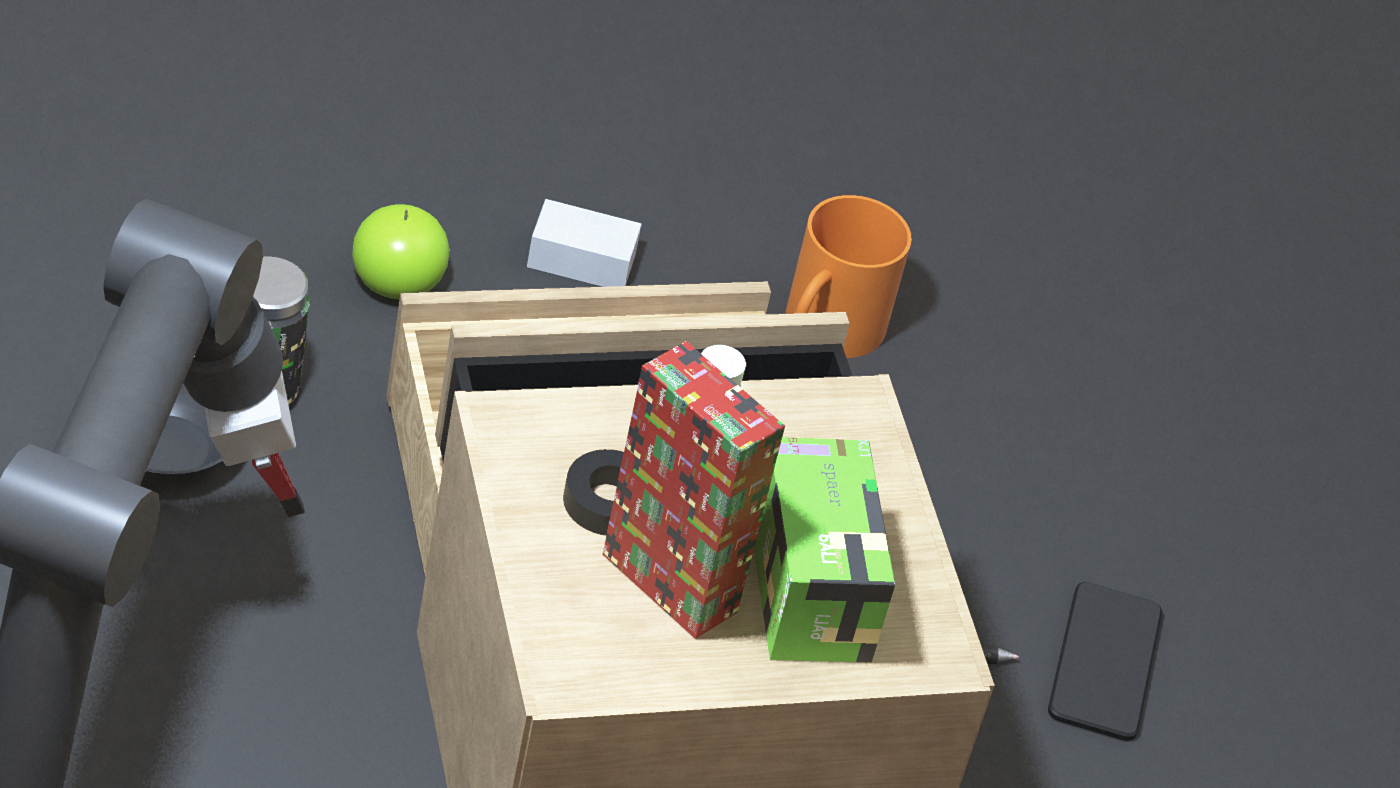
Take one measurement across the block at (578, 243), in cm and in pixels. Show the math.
Physical size ≈ 8.5 cm
Endpoints: (533, 232), (633, 258)
Size in pixels = √((633 - 533)² + (258 - 232)²) = 103 px
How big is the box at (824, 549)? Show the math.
Physical size ≈ 14.8 cm
Endpoints: (821, 660), (828, 439)
Size in pixels = √((828 - 821)² + (660 - 439)²) = 221 px
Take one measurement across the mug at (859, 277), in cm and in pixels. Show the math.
Physical size ≈ 8.3 cm
Endpoints: (798, 261), (897, 288)
Size in pixels = √((897 - 798)² + (288 - 261)²) = 103 px
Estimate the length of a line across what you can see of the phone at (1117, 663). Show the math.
Physical size ≈ 6.9 cm
Endpoints: (1061, 651), (1149, 671)
Size in pixels = √((1149 - 1061)² + (671 - 651)²) = 90 px
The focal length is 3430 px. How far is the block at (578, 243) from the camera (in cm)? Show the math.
Depth = focal length · physical size / size in pixels = 3430 · 8.5 / 103 = 283.1 cm
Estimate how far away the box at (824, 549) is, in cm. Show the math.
Depth = focal length · physical size / size in pixels = 3430 · 14.8 / 221 = 229.7 cm
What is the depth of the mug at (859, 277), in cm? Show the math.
Depth = focal length · physical size / size in pixels = 3430 · 8.3 / 103 = 276.4 cm
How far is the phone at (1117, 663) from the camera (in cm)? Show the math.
Depth = focal length · physical size / size in pixels = 3430 · 6.9 / 90 = 263.0 cm
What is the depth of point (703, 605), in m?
2.214
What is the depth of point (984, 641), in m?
2.626
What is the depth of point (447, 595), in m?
2.416
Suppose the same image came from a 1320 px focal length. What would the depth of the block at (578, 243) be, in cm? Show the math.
Depth = focal length · physical size / size in pixels = 1320 · 8.5 / 103 = 108.9 cm
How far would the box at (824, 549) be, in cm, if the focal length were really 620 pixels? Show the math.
Depth = focal length · physical size / size in pixels = 620 · 14.8 / 221 = 41.5 cm
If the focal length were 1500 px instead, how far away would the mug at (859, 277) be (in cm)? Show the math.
Depth = focal length · physical size / size in pixels = 1500 · 8.3 / 103 = 120.9 cm
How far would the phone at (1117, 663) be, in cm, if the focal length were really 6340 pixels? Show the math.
Depth = focal length · physical size / size in pixels = 6340 · 6.9 / 90 = 486.1 cm
